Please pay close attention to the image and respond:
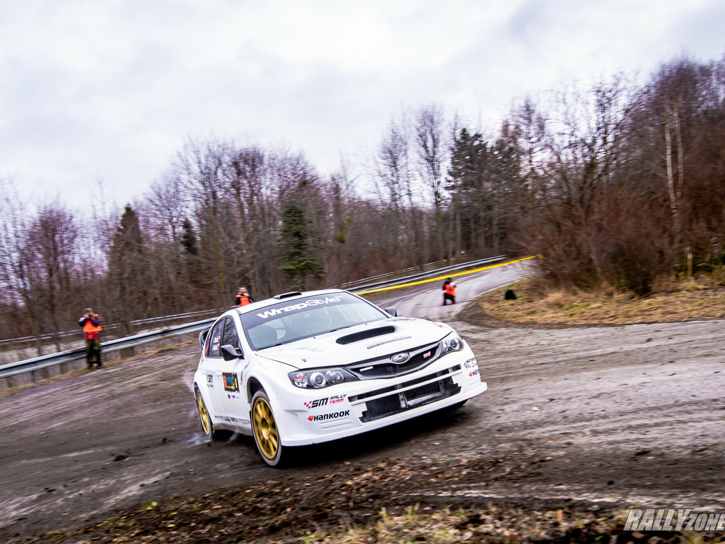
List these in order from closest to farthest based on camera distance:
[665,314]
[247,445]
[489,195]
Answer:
[247,445] → [665,314] → [489,195]

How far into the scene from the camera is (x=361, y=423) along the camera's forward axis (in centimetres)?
520

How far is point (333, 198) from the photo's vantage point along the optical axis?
164 ft

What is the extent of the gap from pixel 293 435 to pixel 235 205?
37.3 m

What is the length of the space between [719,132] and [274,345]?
18.1 meters

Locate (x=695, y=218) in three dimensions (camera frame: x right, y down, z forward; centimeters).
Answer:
(885, -143, 1540)

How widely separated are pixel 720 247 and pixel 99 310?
109 feet

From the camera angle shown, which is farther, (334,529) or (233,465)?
(233,465)

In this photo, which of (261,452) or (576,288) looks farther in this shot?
(576,288)

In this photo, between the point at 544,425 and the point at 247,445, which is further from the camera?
the point at 247,445

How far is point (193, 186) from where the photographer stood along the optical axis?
38.6 metres

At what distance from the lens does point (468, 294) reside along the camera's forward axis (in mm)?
25058

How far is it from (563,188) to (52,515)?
17519 mm

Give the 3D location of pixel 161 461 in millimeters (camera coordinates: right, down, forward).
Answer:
(-2356, 2221, 6768)

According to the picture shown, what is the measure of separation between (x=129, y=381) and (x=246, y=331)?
9113mm

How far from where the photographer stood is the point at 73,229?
31.4m

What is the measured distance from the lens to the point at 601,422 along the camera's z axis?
16.4ft

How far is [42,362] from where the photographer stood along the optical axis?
17.2 meters

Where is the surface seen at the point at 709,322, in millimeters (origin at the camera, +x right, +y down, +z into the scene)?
(5833, 851, 9761)

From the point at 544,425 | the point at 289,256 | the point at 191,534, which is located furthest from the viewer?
the point at 289,256

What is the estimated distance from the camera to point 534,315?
49.9 ft

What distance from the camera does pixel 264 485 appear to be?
5116 mm

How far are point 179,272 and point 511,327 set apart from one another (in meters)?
35.8
